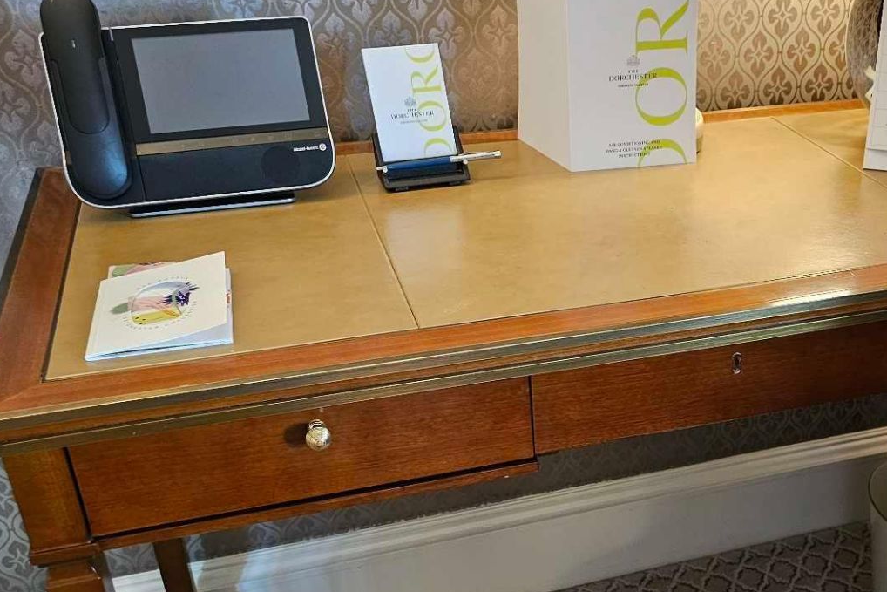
So how far away from us is the black telephone handset at (x=83, y=96) in this picture?
=> 4.7 ft
how far is it the small dorchester card at (x=162, y=309) to the folded white information card at (x=606, y=64)
=> 1.7 ft
If I'm looking through this camera, how far away is the folded white information card at (x=606, y=64)?
=> 5.2 ft
How far into the scene is the desk telephone at (x=183, y=108), counting from the camera?
=> 4.9 ft
